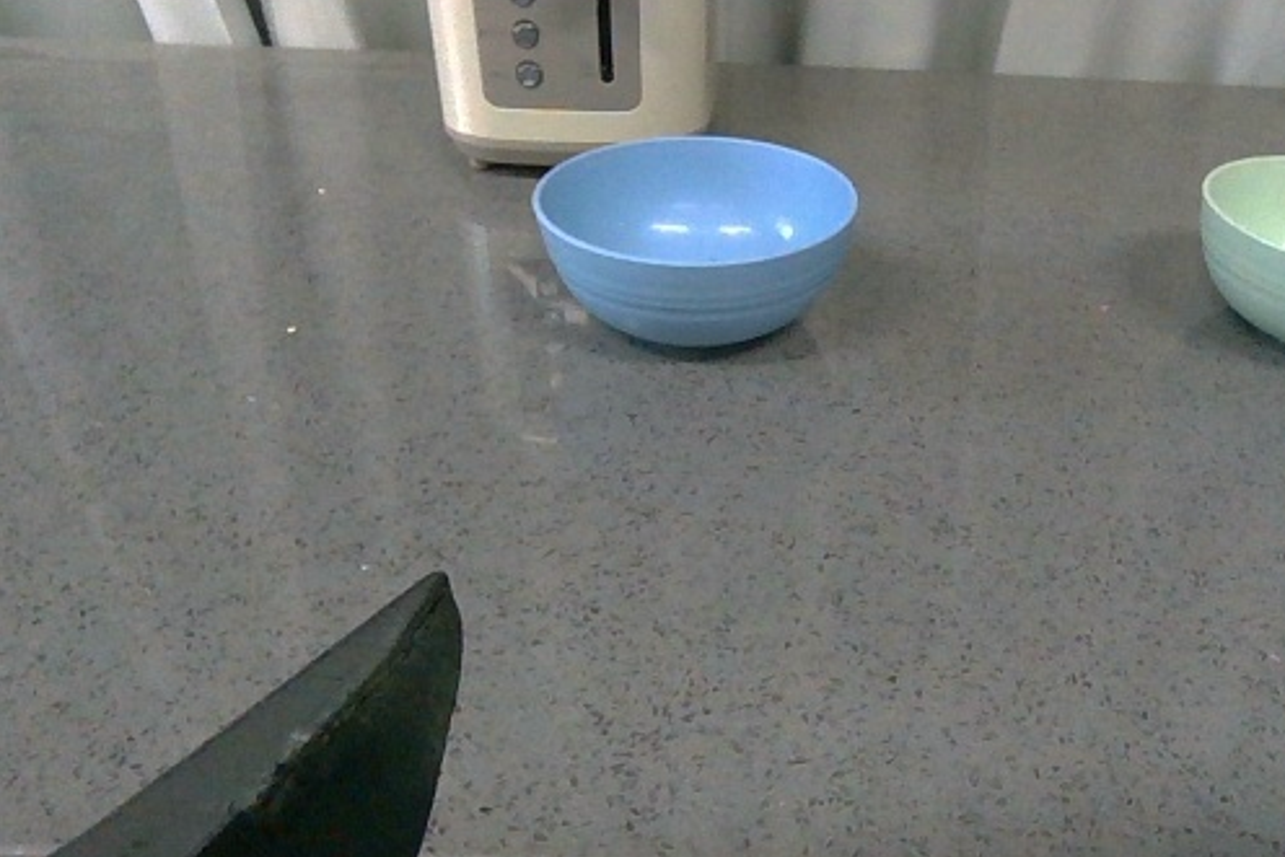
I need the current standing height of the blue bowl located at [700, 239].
0.056m
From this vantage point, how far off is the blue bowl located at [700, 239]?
0.490m
